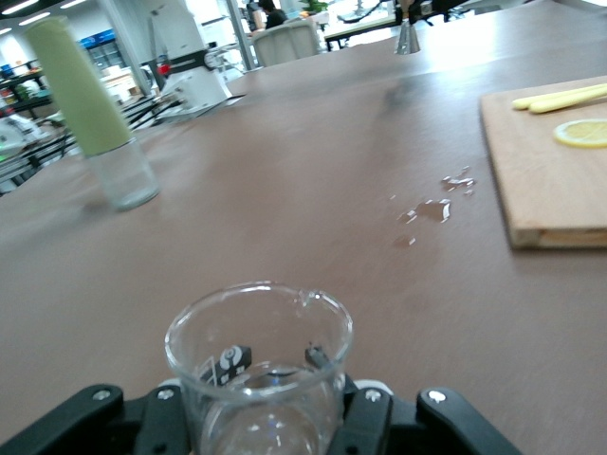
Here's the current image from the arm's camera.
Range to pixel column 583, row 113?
365 millimetres.
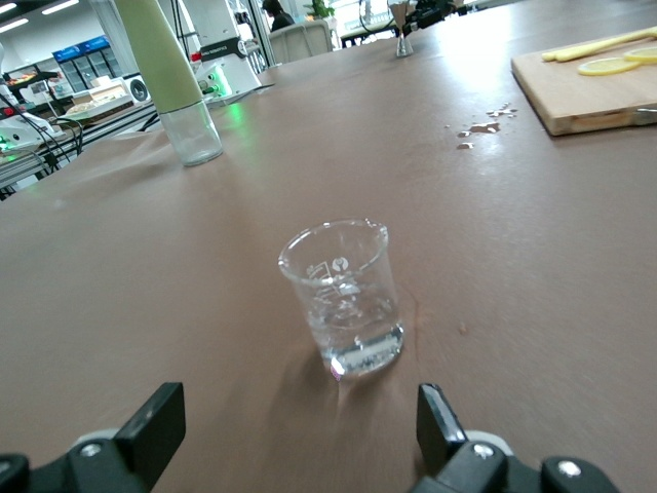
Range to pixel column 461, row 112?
494 millimetres.
